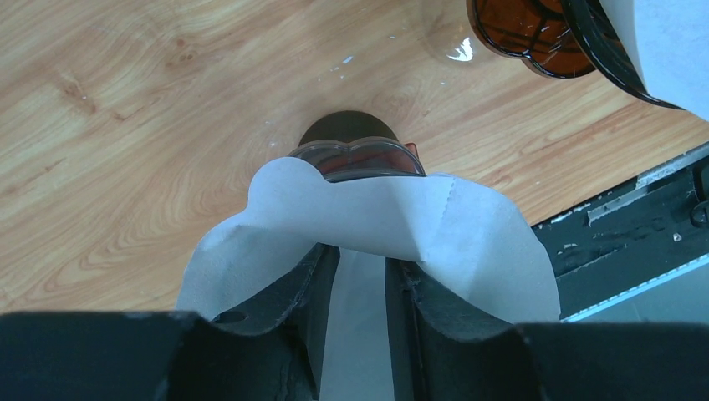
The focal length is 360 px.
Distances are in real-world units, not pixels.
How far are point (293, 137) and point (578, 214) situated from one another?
0.902 feet

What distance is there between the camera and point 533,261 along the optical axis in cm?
12.5

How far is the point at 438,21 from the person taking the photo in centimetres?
27.6

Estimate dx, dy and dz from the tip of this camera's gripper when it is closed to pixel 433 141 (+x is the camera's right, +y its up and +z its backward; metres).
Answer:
(0.063, 0.071, -0.160)

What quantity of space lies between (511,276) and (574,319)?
33.2 centimetres

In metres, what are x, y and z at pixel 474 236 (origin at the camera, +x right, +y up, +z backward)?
(0.037, -0.011, -0.119)

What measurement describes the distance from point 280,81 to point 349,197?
0.196 m

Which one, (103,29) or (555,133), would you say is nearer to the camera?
(103,29)

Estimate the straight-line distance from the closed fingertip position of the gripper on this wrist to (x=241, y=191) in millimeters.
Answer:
194

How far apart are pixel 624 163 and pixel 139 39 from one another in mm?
420

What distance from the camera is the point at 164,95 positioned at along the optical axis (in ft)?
0.918

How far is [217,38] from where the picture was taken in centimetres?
26.9

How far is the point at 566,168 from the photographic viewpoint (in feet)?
1.072

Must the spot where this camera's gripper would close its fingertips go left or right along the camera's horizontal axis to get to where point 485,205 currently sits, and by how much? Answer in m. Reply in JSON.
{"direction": "right", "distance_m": 0.043}

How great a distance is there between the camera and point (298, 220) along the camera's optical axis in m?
0.126

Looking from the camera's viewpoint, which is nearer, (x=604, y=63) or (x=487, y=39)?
(x=604, y=63)

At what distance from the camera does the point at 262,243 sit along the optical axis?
5.02 inches

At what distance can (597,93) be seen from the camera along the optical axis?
0.305m

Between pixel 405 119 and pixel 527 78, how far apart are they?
0.105 meters

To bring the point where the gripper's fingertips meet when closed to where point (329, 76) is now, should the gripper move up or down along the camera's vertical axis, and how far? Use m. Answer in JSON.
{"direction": "up", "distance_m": 0.118}

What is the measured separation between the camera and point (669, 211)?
0.348 m

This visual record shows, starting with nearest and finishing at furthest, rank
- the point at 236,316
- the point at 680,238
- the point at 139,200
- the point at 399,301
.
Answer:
1. the point at 236,316
2. the point at 399,301
3. the point at 139,200
4. the point at 680,238

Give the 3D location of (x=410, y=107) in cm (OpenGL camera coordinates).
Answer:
(4.1, 7.9, -29.7)

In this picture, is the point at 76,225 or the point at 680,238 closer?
the point at 76,225

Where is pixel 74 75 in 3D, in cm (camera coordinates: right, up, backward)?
(-21.6, 9.7, -27.0)

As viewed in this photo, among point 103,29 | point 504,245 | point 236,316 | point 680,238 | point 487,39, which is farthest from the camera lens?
point 680,238

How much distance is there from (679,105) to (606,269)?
0.346 meters
